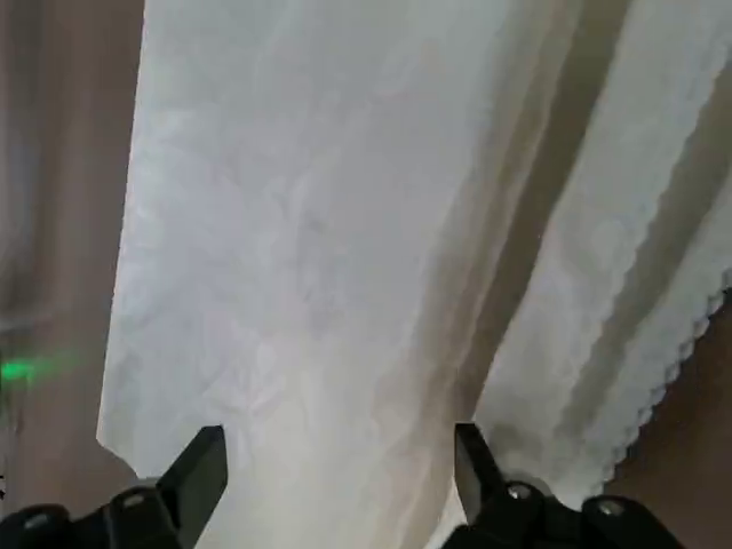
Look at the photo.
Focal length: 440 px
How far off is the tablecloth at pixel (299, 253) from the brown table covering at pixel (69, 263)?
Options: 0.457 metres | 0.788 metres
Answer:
0.457 metres
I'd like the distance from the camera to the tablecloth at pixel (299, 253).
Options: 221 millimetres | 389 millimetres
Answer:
221 millimetres
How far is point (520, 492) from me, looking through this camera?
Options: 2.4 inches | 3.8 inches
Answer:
3.8 inches
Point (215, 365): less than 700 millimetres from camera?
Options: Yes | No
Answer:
Yes
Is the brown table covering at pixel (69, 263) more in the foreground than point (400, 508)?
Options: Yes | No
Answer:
No
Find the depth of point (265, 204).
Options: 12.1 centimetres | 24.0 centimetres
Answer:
24.0 centimetres
